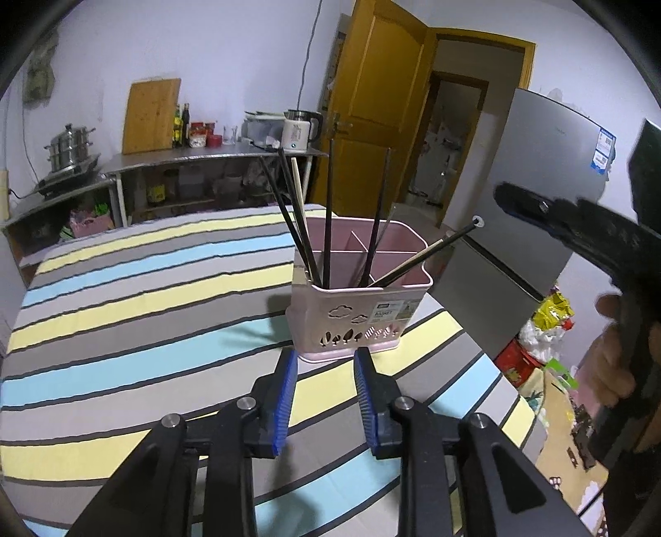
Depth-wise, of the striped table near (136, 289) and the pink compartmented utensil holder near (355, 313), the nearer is the pink compartmented utensil holder.
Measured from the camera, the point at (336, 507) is 166 millimeters away.
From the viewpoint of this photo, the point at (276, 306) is 353 millimeters away.
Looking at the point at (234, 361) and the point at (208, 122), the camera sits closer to the point at (234, 361).
